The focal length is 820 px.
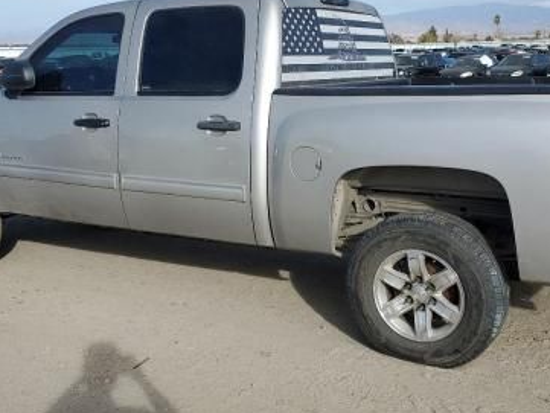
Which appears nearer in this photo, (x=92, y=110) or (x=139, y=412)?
(x=139, y=412)

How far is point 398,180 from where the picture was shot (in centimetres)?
455

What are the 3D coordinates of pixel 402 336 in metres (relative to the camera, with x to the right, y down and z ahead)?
(0.69, 0.69, 4.39)

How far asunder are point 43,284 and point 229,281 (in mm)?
1356

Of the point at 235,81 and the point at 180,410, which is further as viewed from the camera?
the point at 235,81

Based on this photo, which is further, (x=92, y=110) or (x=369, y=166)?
(x=92, y=110)

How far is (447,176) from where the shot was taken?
14.3 ft

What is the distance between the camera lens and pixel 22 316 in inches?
210

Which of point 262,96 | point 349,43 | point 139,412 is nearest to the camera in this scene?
point 139,412

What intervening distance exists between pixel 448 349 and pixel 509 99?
1308 mm

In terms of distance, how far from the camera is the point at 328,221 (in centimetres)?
456

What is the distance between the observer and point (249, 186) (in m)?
4.78

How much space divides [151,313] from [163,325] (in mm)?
261

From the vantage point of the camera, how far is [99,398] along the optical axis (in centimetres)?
410

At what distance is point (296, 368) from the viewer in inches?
174

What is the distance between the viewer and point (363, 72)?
5.85m

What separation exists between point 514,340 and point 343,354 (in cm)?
101

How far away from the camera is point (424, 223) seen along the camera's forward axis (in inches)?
169

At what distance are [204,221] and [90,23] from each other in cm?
163

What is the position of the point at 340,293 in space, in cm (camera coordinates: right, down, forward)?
(45, 60, 568)

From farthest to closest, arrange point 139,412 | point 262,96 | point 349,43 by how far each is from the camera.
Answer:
point 349,43 > point 262,96 > point 139,412

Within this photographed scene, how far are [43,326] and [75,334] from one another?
27 cm

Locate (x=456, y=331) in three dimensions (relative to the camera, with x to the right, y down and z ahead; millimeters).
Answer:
(931, 641, 4207)
